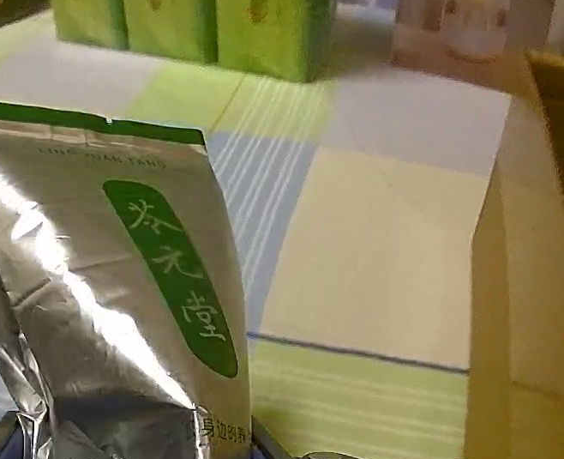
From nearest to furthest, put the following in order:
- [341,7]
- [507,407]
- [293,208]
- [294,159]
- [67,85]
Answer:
1. [507,407]
2. [293,208]
3. [294,159]
4. [67,85]
5. [341,7]

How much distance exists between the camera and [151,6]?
0.500m

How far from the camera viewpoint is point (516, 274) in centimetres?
24.1

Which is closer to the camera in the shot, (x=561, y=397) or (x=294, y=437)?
(x=561, y=397)

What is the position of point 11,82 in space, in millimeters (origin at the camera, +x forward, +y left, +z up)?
(488, 218, 125)

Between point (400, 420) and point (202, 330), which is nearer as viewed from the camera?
point (202, 330)

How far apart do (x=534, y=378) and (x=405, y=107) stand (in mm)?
335

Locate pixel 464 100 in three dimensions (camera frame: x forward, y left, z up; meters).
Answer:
(0.507, -0.153, 0.105)

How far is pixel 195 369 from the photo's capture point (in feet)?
0.371

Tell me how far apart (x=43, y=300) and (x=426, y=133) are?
389 mm

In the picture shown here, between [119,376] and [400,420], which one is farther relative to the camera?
[400,420]

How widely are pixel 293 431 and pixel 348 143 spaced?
229mm

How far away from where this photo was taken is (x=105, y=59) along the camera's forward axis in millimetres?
521

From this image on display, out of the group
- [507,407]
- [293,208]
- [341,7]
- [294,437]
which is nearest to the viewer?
[507,407]

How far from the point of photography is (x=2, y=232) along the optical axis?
0.123 meters

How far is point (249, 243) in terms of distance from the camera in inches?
14.17

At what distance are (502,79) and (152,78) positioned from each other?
29.6 cm

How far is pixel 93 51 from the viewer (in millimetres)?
535

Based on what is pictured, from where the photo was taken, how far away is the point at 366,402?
28.7cm

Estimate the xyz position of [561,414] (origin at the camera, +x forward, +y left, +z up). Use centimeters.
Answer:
(15.2, -7.5, -4.5)

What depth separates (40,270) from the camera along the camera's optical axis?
0.391ft

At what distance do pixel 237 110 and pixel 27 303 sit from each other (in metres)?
0.367

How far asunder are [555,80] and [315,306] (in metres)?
0.169
